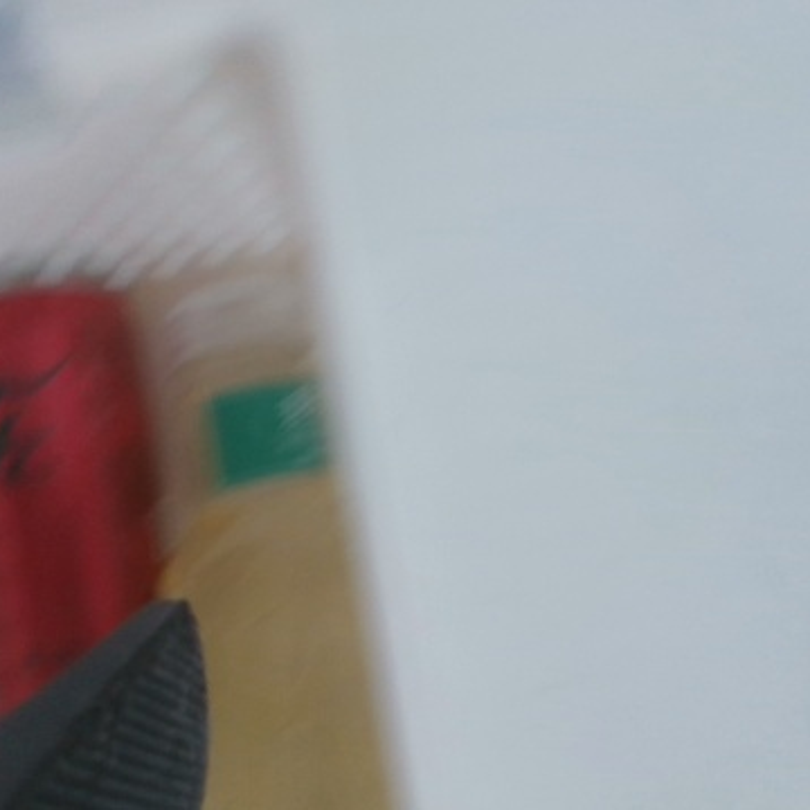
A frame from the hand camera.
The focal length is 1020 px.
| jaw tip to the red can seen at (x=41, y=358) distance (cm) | 20.9 |
